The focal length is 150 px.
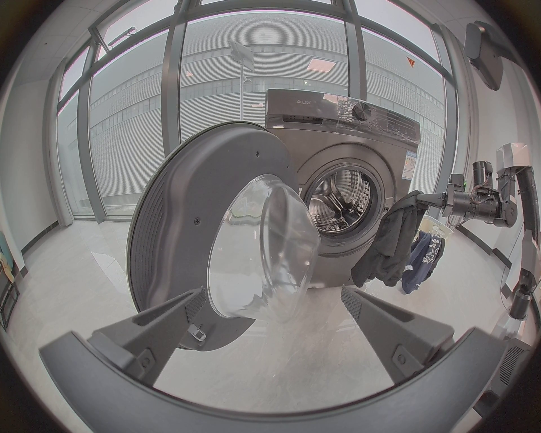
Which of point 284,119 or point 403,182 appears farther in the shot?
point 403,182

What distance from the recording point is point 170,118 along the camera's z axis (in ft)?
2.832

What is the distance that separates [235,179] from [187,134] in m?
1.283

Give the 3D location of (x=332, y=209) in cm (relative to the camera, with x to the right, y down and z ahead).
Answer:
(36.5, -3.8, 83.2)

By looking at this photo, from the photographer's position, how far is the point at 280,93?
344mm

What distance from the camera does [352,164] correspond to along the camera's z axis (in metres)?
0.434

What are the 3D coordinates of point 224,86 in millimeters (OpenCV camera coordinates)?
(-366, -1035, 905)

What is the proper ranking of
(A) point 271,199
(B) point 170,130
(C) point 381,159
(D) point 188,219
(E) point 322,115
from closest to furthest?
(D) point 188,219, (A) point 271,199, (E) point 322,115, (C) point 381,159, (B) point 170,130

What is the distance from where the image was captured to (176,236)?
0.398 ft

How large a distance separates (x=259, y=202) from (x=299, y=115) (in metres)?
0.327

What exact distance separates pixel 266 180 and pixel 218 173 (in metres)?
0.110

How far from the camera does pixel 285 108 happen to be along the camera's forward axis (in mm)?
357

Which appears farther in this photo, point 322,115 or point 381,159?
point 381,159

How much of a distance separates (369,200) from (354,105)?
1.232 ft

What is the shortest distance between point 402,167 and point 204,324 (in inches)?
28.65

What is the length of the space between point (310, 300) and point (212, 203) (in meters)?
0.706

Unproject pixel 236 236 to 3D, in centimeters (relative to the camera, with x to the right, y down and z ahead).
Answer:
(-4.3, 2.6, 18.2)

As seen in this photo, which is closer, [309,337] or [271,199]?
[271,199]

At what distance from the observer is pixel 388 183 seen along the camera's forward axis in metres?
0.455

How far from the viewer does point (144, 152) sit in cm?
101.5

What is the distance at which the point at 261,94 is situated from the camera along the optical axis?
0.926 m

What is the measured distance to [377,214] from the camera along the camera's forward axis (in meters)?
0.510

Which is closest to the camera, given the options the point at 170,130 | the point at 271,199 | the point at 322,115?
the point at 271,199
